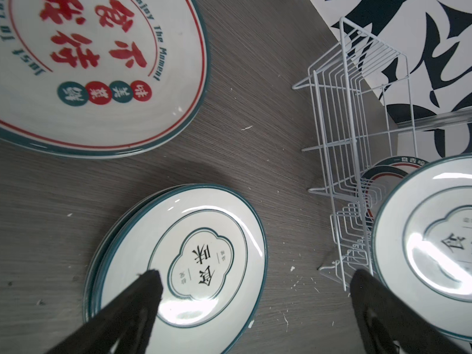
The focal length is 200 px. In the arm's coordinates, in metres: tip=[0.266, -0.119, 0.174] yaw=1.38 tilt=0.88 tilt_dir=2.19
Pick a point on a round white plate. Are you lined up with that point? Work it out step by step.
Round white plate: pixel (85, 78)
Going straight down, the gripper lands at: (170, 239)
Offset right in the picture ≈ -0.072 m
Offset up in the picture ≈ 0.127 m
Picture right, in the arm's axes = (cos(yaw), sin(yaw)) = (cos(1.38), sin(1.38)) = (0.190, 0.982)
Picture up, in the arm's axes = (-sin(yaw), cos(yaw)) = (-0.982, 0.190)
Move = offset right × picture right + offset up × picture up = -0.072 × (0.190, 0.982) + 0.127 × (-0.982, 0.190) = (-0.138, -0.047) m
New position = tip + move = (0.266, -0.119) + (-0.138, -0.047) = (0.128, -0.166) m
Distance to move = √((-0.138)² + (-0.047)²) = 0.146 m
Lined up (within 0.02 m)? 0.146 ≥ 0.02, so no
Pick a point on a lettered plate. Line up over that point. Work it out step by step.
Lettered plate: pixel (196, 236)
Going straight down, the gripper lands at: (170, 239)
Offset right in the picture ≈ 0.027 m
Offset up in the picture ≈ -0.001 m
Picture right, in the arm's axes = (cos(yaw), sin(yaw)) = (cos(1.38), sin(1.38)) = (0.190, 0.982)
Picture up, in the arm's axes = (-sin(yaw), cos(yaw)) = (-0.982, 0.190)
Move = offset right × picture right + offset up × picture up = 0.027 × (0.190, 0.982) + (-0.001) × (-0.982, 0.190) = (0.006, 0.026) m
New position = tip + move = (0.266, -0.119) + (0.006, 0.026) = (0.272, -0.093) m
Distance to move = √(0.006² + 0.026²) = 0.027 m
Lined up already (within 0.02 m)? 0.027 ≥ 0.02, so no
